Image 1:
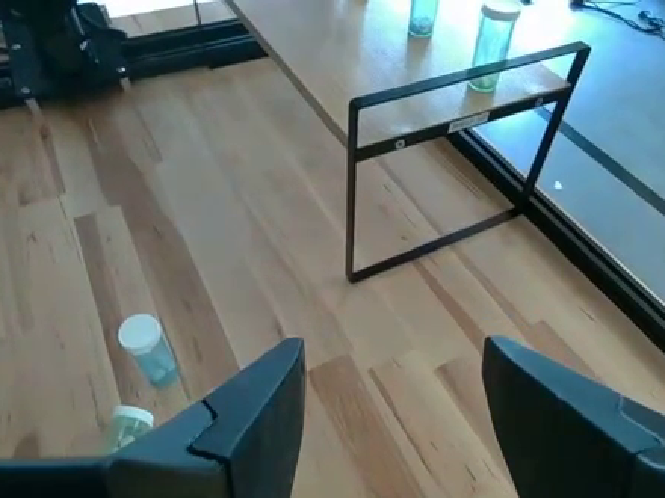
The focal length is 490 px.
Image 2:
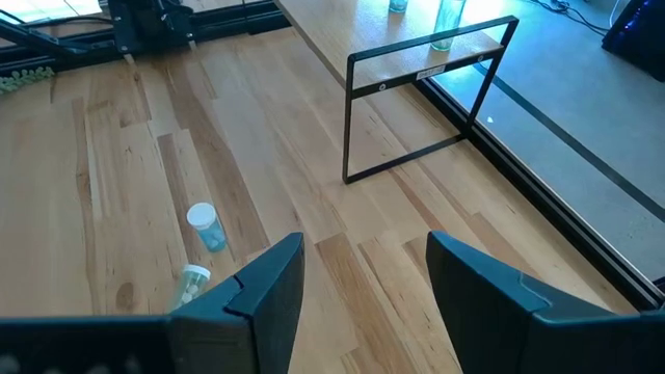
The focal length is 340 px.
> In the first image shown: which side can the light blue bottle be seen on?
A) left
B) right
A
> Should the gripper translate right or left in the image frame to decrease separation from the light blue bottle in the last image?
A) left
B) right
A
